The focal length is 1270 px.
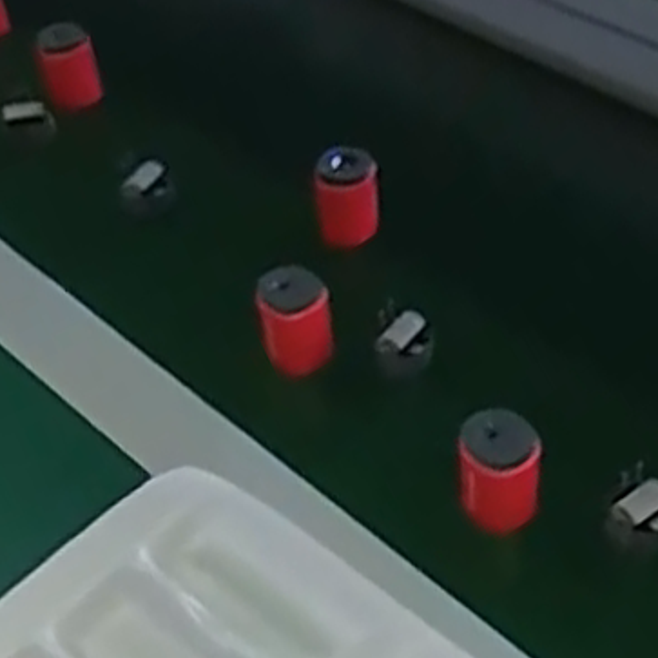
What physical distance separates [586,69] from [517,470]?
1.238ft

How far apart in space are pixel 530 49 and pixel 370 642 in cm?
48.4

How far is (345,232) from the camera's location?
616 millimetres

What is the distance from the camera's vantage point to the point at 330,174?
0.606m

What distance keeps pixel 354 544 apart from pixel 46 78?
36.2 centimetres

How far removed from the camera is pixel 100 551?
18.55 inches

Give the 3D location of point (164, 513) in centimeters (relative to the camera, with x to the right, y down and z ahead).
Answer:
(-6.3, 7.1, 48.4)

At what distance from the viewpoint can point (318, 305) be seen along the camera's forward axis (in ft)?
1.805

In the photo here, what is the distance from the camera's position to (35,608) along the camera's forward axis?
0.459m

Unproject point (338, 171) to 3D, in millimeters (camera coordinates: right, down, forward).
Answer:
(4, -75, 608)

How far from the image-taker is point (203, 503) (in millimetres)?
490

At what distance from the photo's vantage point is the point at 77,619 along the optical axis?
0.461 m

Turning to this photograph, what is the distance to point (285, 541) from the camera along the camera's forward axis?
481mm

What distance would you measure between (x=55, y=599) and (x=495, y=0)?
1.689 ft

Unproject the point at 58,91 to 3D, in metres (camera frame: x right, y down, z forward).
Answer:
(-0.150, -0.132, 0.711)

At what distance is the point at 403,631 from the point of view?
17.58 inches
